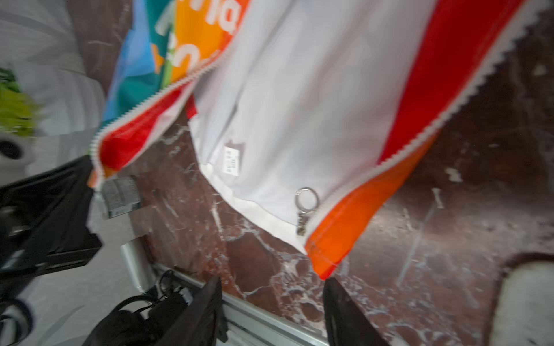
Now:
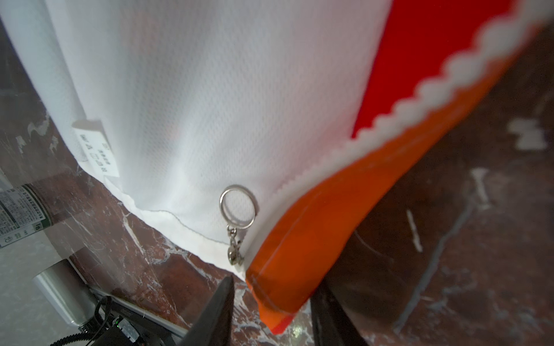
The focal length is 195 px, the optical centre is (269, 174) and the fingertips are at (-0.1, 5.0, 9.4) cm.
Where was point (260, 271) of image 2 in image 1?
[316, 241]
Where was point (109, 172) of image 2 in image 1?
[231, 172]
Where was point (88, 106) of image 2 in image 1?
[239, 134]
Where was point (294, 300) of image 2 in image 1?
[337, 256]
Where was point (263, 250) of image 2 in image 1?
[319, 228]
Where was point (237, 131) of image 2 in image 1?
[315, 158]
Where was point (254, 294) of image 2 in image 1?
[308, 258]
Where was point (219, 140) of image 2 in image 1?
[304, 161]
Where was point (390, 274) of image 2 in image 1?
[394, 244]
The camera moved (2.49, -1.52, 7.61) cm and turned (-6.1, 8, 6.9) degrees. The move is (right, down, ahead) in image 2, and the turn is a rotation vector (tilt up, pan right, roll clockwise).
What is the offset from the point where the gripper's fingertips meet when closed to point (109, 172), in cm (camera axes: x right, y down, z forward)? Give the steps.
In image 1: (231, 172)
Lens distortion: small
Corrected for the turn = (231, 172) rotated by (6.1, -8, -6.9) degrees = (200, 157)
Disparity in x = 200 - 109 = 91 px
Pixels from centre = 200 - 269 = -69 px
Depth = (focal length * move right - pixels from centre * move ahead) / disparity = (195 * 2.49 - (-69) * 7.61) / 91 = (485.55 - (-525.09)) / 91 = 1010.64 / 91 = 11.1 cm
Right of the camera = (x - centre x) * depth / focal length = (109 - 269) * 11.1 / 195 = -9.1 cm
Down from the camera = (y - centre y) * depth / focal length = (172 - 174) * 11.1 / 195 = -0.1 cm
From the fingertips = (right, down, depth) - fingertips = (-9.1, -0.1, 11.1) - (-0.1, 5.0, 9.4) = (-9.0, -5.1, 1.7) cm
Would closing now pinch that exact spot? no
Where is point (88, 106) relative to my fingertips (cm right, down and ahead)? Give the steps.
In image 1: (239, 134)
Lens distortion: small
Corrected for the turn = (239, 134) rotated by (6.1, -8, -6.9) degrees = (203, 116)
Disparity in x = 203 - 88 = 115 px
Pixels from centre = 203 - 269 = -66 px
Depth = (focal length * move right - pixels from centre * move ahead) / disparity = (195 * 2.49 - (-66) * 7.61) / 115 = (485.55 - (-502.26)) / 115 = 987.81 / 115 = 8.6 cm
Right of the camera ≈ -8.0 cm
Down from the camera ≈ -2.8 cm
From the fingertips = (right, down, depth) - fingertips = (-8.0, -2.8, 8.6) - (-0.1, 5.0, 9.4) = (-7.9, -7.8, -0.8) cm
Would closing now pinch that exact spot? no
